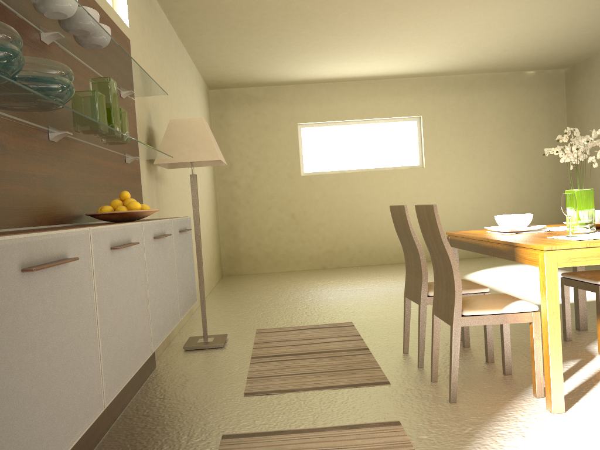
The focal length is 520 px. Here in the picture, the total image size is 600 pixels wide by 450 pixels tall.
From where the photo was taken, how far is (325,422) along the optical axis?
2.52 m

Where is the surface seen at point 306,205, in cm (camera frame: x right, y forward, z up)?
(10, 840, 31)

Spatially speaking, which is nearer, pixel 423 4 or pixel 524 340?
pixel 524 340

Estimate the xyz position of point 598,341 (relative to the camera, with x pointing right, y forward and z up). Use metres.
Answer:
(1.87, 3.25, -0.73)

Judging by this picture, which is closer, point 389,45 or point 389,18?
point 389,18

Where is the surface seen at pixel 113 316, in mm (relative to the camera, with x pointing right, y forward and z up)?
(-628, 1749, -307)

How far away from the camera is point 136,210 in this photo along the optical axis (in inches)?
93.3

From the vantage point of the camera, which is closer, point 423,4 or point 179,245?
point 179,245

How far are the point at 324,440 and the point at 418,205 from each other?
132 centimetres

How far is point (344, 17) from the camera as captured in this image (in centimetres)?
545

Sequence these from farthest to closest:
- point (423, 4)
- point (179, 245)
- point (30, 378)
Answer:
point (423, 4) → point (179, 245) → point (30, 378)

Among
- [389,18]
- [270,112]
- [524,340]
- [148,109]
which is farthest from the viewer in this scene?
[270,112]

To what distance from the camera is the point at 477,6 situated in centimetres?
539

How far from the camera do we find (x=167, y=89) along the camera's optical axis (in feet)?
16.1

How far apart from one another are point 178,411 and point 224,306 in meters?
2.97

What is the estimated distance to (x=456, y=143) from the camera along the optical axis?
27.8 feet

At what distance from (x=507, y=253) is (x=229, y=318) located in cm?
302

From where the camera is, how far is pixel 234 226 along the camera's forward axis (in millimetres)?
8364

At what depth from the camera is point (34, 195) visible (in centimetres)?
198

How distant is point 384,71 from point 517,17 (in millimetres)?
2364

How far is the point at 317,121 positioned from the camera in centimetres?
836

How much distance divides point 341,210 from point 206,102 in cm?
270

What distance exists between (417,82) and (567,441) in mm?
7066
